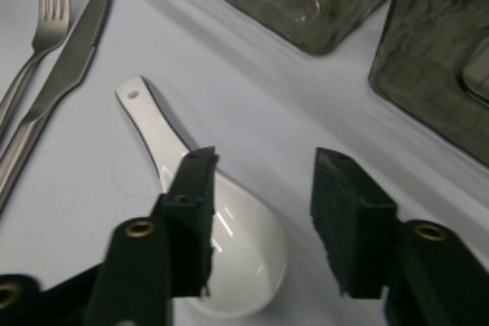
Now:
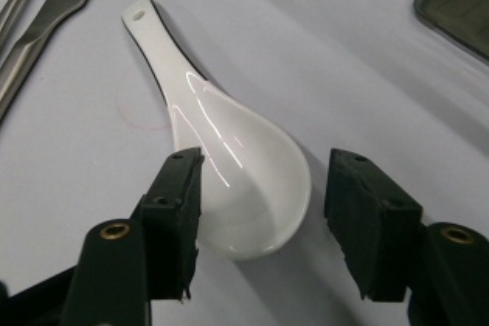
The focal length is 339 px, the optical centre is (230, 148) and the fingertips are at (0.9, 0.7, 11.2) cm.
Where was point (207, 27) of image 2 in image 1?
[192, 102]
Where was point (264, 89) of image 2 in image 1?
[243, 159]
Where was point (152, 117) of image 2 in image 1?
[145, 186]
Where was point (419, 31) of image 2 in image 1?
[375, 102]
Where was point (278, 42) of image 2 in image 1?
[253, 115]
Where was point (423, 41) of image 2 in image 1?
[378, 110]
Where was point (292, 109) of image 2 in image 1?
[268, 177]
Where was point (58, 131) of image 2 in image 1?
[60, 202]
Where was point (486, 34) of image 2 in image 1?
[429, 107]
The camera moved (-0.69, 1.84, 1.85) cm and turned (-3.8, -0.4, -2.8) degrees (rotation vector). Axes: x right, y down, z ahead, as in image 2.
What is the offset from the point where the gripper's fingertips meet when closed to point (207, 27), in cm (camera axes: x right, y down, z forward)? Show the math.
In image 1: (192, 102)
Lens distortion: small
Without the rotation = (192, 102) rotated by (3.8, 0.4, 2.8) degrees = (197, 77)
Parallax in y = 77 - 27 = 50 px
Pixels from centre = 77 - 148 = -71 px
Depth = (focal length * move down - pixels from centre * move ahead) / parallax = (339 * 1.84 - (-71) * 1.85) / 50 = (623.76 - (-131.35)) / 50 = 755.11 / 50 = 15.1 cm
Right of the camera = (x - centre x) * depth / focal length = (207 - 230) * 15.1 / 339 = -1.0 cm
Down from the camera = (y - centre y) * depth / focal length = (27 - 148) * 15.1 / 339 = -5.4 cm
From the fingertips = (right, down, depth) - fingertips = (-1.0, -5.4, 15.1) - (0.9, 0.7, 11.2) = (-1.9, -6.1, 3.9) cm
Between the fingers? no
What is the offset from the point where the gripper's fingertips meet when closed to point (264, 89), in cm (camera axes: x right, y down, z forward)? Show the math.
In image 1: (243, 159)
Lens distortion: small
Without the rotation = (243, 159) rotated by (3.8, 0.4, 2.8) degrees = (245, 137)
Parallax in y = 137 - 89 = 48 px
Pixels from centre = 137 - 148 = -11 px
Depth = (focal length * move down - pixels from centre * move ahead) / parallax = (339 * 1.84 - (-11) * 1.85) / 48 = (623.76 - (-20.35)) / 48 = 644.11 / 48 = 13.4 cm
Right of the camera = (x - centre x) * depth / focal length = (264 - 230) * 13.4 / 339 = 1.3 cm
Down from the camera = (y - centre y) * depth / focal length = (89 - 148) * 13.4 / 339 = -2.3 cm
From the fingertips = (right, down, depth) - fingertips = (1.3, -2.3, 13.4) - (0.9, 0.7, 11.2) = (0.4, -3.0, 2.2) cm
Between the fingers? no
